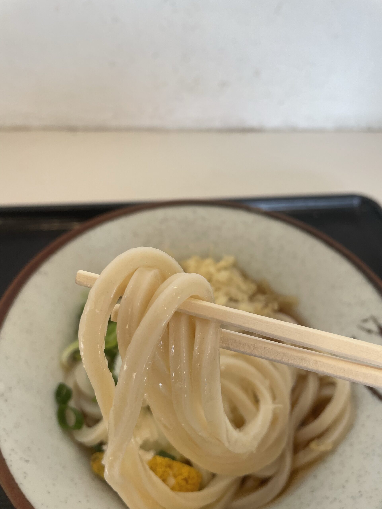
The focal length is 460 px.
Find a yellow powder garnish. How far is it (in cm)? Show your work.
Position in the image: (175, 474)
Endpoints: (148, 461), (199, 485)
Apparent size = √((199 - 148)² + (485 - 461)²) = 56 px
Actual size ≈ 2.3 cm
Distance from the camera = focal length · actual size / apparent size = 460 · 2.3 / 56 = 18.9 cm
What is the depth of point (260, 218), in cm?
24.8
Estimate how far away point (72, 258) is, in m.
0.23
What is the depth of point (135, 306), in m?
0.16
